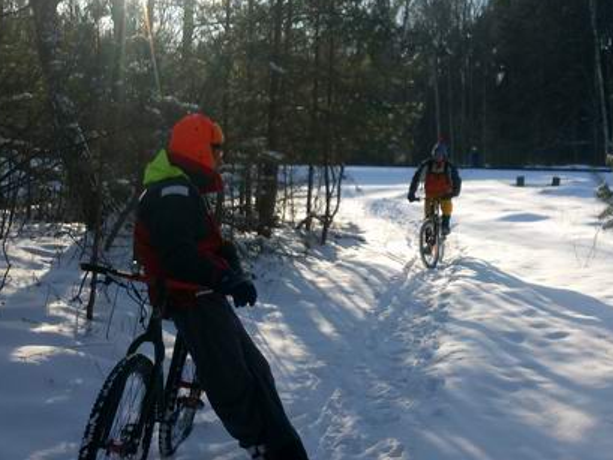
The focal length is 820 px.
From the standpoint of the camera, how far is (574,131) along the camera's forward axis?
163 feet

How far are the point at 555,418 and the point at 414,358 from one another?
2078 mm

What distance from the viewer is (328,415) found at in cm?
583

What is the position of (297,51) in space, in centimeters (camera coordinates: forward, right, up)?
(1604, -15, 345)

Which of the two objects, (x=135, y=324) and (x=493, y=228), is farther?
(x=493, y=228)

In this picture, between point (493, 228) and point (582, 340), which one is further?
point (493, 228)

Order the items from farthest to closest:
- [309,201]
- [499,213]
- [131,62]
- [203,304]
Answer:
[499,213] → [309,201] → [131,62] → [203,304]

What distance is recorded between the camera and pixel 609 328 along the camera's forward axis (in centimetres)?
776

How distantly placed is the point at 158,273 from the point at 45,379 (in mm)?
2159

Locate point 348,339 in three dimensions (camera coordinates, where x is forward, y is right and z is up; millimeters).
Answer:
(8198, 426, -1095)

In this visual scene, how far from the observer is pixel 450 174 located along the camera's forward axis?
1302 cm

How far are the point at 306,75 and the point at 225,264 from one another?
38.6 ft

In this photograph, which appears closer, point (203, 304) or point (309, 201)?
point (203, 304)

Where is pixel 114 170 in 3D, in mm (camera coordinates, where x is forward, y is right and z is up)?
(8508, -1888, 596)

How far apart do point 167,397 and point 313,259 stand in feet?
30.1

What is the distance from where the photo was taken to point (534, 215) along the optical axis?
20800mm

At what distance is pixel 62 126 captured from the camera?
24.9ft

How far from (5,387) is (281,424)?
2287mm

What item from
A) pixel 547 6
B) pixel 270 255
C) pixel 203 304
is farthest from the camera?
pixel 547 6

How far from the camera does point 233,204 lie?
12950 mm

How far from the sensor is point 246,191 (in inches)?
479

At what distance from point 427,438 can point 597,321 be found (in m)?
3.71

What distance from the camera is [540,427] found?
5.24 m
